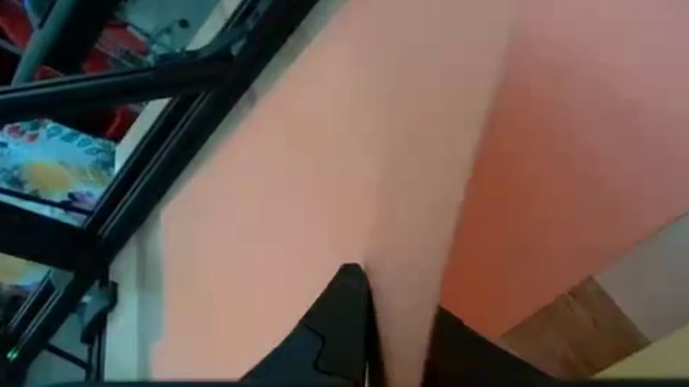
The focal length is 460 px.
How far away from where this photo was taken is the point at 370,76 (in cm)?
25.1

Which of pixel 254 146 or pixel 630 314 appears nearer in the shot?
pixel 630 314

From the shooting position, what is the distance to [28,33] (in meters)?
1.928

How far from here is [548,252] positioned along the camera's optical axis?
0.149 meters

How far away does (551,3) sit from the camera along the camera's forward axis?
0.185 m

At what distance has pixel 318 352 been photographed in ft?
0.206

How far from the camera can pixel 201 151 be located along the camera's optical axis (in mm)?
369

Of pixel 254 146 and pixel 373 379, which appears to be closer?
pixel 373 379

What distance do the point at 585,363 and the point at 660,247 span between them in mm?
38

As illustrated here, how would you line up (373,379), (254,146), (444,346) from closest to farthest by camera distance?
(444,346) → (373,379) → (254,146)

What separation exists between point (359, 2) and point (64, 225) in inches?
12.60

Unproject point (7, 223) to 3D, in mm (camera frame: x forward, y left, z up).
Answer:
(367, 282, -25)

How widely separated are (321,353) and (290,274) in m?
0.174

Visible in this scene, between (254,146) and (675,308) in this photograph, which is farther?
(254,146)

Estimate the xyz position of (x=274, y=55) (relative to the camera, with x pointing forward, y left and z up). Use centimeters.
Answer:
(34.0, 5.2, 10.2)

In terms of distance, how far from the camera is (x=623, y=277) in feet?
0.432

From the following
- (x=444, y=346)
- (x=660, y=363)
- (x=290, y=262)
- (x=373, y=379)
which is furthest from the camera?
(x=290, y=262)

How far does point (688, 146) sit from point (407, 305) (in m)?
0.106

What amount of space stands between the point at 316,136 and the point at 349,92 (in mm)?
31

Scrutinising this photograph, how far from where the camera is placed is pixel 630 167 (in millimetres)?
142

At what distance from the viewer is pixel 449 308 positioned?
165 millimetres

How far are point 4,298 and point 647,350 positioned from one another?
3808 mm

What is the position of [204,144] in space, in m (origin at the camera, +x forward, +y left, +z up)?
(0.369, 0.114, 0.040)
